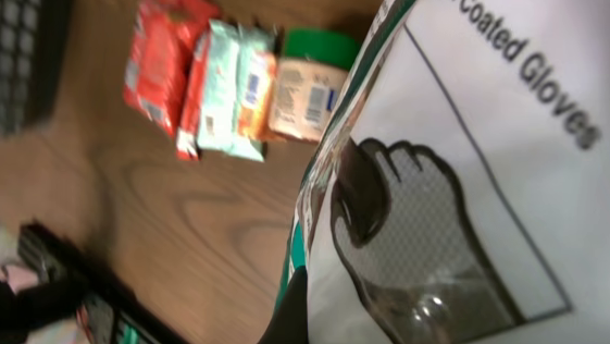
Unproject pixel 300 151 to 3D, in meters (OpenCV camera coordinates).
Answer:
(-0.004, -0.020, 0.343)

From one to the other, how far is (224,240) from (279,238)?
0.254 ft

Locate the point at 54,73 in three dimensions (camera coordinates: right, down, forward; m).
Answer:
(-0.398, -0.157, 0.566)

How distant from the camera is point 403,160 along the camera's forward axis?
73mm

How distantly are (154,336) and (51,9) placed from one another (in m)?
0.49

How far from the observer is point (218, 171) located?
40.2 cm

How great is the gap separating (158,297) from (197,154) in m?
0.21

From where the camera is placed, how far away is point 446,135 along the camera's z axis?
69 mm

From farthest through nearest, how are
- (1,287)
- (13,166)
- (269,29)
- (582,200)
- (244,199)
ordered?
(13,166) → (1,287) → (244,199) → (269,29) → (582,200)

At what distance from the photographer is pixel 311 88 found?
0.26m

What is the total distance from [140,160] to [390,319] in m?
0.47

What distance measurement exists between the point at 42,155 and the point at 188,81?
38.9 cm

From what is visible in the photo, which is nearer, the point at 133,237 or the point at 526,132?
the point at 526,132

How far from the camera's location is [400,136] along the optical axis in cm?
7.5

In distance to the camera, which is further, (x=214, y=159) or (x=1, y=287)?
(x=1, y=287)

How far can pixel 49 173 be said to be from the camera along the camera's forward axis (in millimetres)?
608

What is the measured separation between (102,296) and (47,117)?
1.024ft

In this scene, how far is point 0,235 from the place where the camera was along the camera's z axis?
93.6 centimetres

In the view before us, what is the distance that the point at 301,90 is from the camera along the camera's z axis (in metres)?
0.26

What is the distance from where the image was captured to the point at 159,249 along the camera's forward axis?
18.31 inches

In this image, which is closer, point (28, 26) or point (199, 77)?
point (199, 77)

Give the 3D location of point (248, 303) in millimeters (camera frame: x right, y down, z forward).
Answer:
(-61, 142, 388)

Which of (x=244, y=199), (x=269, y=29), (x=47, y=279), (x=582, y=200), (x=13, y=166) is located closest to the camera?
(x=582, y=200)
